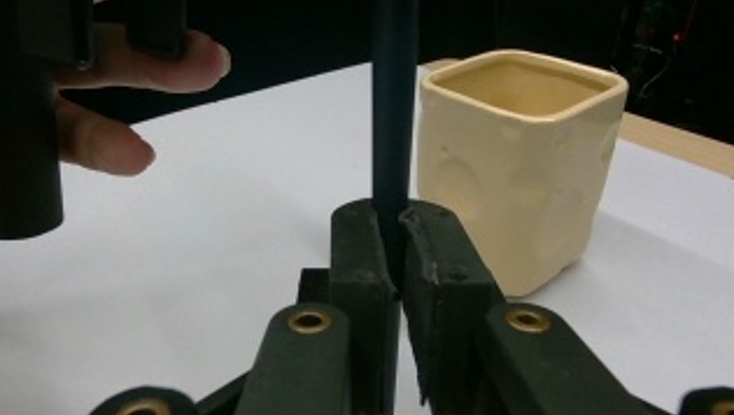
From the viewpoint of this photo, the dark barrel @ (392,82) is 7.8 cm away.
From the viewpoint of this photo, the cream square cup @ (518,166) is 22.9 cm away.
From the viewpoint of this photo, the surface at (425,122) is 26.0 cm away.
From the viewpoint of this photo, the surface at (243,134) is 47.7 cm away.
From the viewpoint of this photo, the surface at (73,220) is 36.1 cm away.
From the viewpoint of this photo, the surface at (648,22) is 172.1 cm away.
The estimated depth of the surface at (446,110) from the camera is 24.5 cm.
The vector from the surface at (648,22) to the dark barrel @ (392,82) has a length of 198.2 cm.
